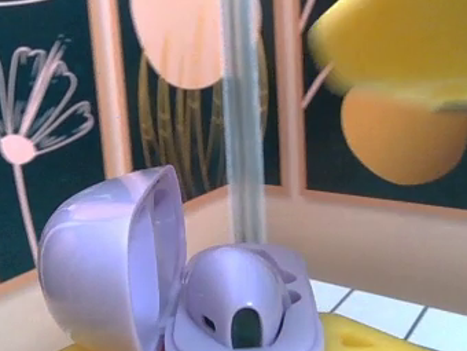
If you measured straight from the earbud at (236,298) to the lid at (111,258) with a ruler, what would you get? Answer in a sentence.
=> My estimate is 1.5 cm.
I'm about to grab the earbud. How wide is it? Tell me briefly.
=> roughly 1.4 cm
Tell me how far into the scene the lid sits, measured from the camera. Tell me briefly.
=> Estimated at 6.2 cm.
